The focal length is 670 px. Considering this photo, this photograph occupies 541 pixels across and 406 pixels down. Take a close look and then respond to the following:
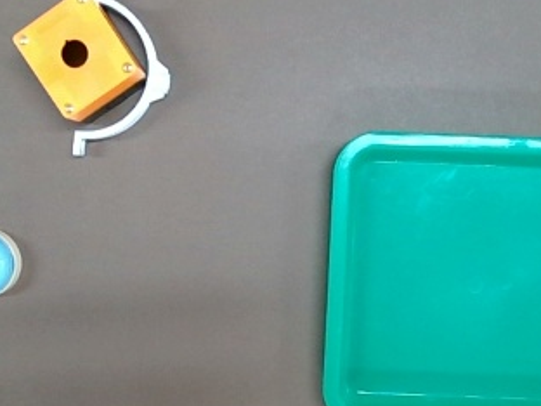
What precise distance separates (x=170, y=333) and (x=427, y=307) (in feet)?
0.785

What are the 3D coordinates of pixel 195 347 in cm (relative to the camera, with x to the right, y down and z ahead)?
(-7.1, 13.6, 61.9)

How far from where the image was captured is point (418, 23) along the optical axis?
23.77 inches

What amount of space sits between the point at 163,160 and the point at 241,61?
111 millimetres

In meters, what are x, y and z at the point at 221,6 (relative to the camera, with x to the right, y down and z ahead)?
(-0.043, -0.170, 0.607)

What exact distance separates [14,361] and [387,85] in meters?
0.429

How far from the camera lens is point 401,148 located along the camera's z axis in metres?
0.588

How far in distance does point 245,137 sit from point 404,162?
14.4cm

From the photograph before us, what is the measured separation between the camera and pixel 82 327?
620mm

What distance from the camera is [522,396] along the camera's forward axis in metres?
0.613

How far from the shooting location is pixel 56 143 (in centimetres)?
61.4

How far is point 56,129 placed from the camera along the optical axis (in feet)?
2.013

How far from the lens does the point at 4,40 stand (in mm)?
611

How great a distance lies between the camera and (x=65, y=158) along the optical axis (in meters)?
0.615

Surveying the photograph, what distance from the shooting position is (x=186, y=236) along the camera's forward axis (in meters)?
0.615

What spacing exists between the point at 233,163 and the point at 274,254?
9.0cm

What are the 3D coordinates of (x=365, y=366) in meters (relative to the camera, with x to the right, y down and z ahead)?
(0.088, 0.153, 0.616)

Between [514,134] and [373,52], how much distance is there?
0.144 meters
